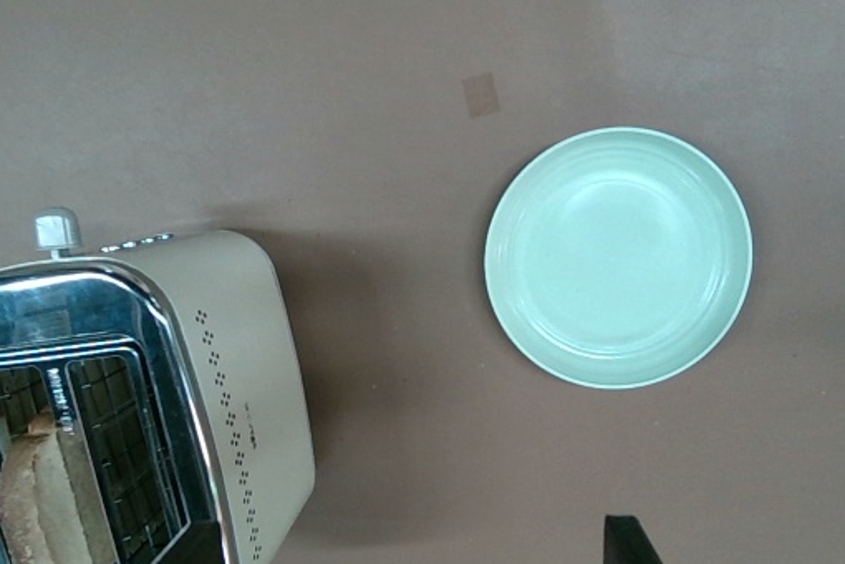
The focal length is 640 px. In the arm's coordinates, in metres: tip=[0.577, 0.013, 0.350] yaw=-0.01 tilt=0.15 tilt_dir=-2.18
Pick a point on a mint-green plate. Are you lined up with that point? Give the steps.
Mint-green plate: at (617, 257)
Spot straight below the gripper: (483, 273)
Offset right in the image: about 0.104 m
Offset up in the image: about 0.012 m
Image right, in the arm's axes = (cos(yaw), sin(yaw)) = (cos(-0.01), sin(-0.01)) = (1.000, -0.010)
Image up, in the arm's axes = (-sin(yaw), cos(yaw)) = (0.010, 1.000)
Move = offset right * image right + offset up * image up = 0.104 * (1.000, -0.010) + 0.012 * (0.010, 1.000) = (0.104, 0.011) m
Target = tip + move = (0.577, 0.013) + (0.104, 0.011) = (0.681, 0.024) m
Distance to move = sqrt(0.104^2 + 0.011^2) = 0.105 m
Lined up (within 0.02 m)? 0.105 >= 0.02, so no
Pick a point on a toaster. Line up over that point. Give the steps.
Toaster: at (153, 347)
Spot straight below the gripper: (483, 273)
Offset right in the image: about -0.173 m
Offset up in the image: about -0.006 m
Image right, in the arm's axes = (cos(yaw), sin(yaw)) = (cos(-0.01), sin(-0.01)) = (1.000, -0.010)
Image up, in the arm's axes = (-sin(yaw), cos(yaw)) = (0.010, 1.000)
Move = offset right * image right + offset up * image up = -0.173 * (1.000, -0.010) + (-0.006) * (0.010, 1.000) = (-0.173, -0.004) m
Target = tip + move = (0.577, 0.013) + (-0.173, -0.004) = (0.404, 0.009) m
Distance to move = sqrt((-0.173)^2 + (-0.004)^2) = 0.173 m
Lined up to begin with (within 0.02 m)? 0.173 >= 0.02, so no
